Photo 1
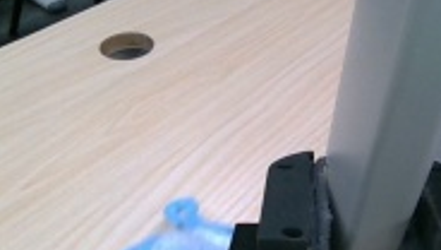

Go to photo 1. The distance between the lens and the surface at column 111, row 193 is 37.2cm.
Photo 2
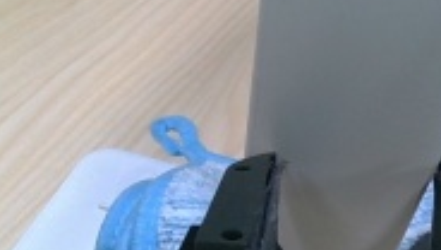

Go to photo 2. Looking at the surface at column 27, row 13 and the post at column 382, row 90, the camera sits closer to the post at column 382, row 90.
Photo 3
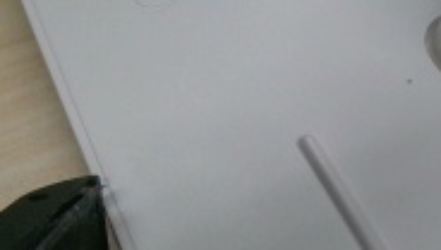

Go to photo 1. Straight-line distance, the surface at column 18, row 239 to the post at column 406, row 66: 32.7cm.
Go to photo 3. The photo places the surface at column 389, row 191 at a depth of 9.4cm.
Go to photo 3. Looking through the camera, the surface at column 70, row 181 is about 8.9cm away.
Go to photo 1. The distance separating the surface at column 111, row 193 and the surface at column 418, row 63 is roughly 32.8cm.
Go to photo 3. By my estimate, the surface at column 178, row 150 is 9.9cm from the camera.
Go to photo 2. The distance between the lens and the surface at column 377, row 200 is 11.0cm.
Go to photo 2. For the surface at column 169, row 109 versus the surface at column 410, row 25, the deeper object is the surface at column 169, row 109.
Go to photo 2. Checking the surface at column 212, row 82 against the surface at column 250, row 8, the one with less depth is the surface at column 212, row 82.
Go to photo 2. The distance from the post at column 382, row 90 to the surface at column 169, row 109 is 25.0cm.
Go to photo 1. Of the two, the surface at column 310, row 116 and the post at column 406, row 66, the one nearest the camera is the post at column 406, row 66.
